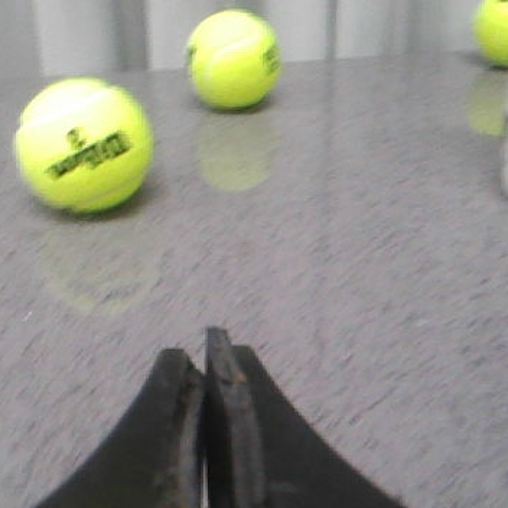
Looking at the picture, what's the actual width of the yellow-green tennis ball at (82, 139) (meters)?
I'd estimate 0.071 meters.
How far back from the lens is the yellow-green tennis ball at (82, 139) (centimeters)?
Around 35.3 centimeters.
